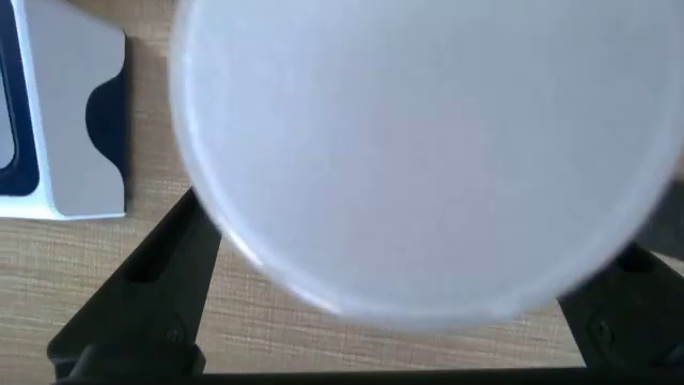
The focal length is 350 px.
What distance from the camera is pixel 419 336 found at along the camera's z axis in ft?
0.683

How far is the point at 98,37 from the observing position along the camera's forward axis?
18.4cm

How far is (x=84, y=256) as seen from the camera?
214 millimetres

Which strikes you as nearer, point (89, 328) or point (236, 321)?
point (89, 328)

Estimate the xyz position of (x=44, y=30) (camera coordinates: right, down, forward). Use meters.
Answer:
(-0.133, -0.072, 0.156)

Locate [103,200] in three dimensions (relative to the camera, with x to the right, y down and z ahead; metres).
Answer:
(-0.130, 0.006, 0.190)

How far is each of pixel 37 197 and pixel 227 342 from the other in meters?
0.126

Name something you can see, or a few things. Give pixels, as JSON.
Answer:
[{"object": "cap", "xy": [429, 150]}]

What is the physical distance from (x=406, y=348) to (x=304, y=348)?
2.44 inches

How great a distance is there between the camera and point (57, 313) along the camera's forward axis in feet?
0.711

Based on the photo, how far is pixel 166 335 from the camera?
0.239 ft

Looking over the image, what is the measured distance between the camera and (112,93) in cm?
19.3

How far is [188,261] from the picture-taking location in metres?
0.087

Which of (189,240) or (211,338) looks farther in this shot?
(211,338)

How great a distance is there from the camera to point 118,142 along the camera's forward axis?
0.198 m

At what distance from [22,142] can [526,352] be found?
28.7cm

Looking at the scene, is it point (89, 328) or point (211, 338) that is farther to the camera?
point (211, 338)

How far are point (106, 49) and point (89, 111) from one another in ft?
0.122
